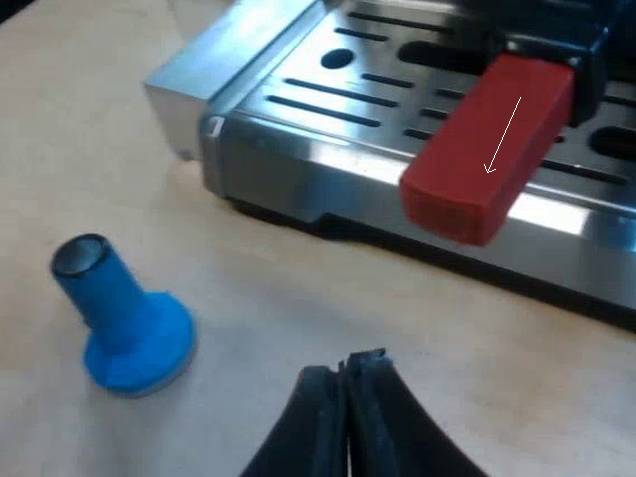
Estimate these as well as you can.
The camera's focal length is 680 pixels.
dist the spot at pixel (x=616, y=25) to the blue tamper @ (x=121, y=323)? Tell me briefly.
Just about 218 mm.
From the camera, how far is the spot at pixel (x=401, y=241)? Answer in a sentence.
The depth is 319 mm.
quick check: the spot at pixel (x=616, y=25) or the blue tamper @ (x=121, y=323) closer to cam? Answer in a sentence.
The spot at pixel (x=616, y=25) is closer to the camera.
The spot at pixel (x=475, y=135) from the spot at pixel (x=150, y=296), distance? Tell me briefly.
About 207 mm.
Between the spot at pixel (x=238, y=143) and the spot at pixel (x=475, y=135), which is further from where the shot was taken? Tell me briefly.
the spot at pixel (x=238, y=143)
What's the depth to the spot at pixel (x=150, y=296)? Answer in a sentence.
It's 317 mm away.
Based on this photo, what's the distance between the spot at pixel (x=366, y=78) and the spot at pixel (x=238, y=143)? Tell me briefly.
About 71 mm apart.
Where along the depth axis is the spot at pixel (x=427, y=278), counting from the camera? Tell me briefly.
Depth: 320 mm.
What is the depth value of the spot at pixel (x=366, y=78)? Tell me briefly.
About 342 mm.
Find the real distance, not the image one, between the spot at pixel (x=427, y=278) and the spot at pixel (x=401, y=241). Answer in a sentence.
I get 21 mm.
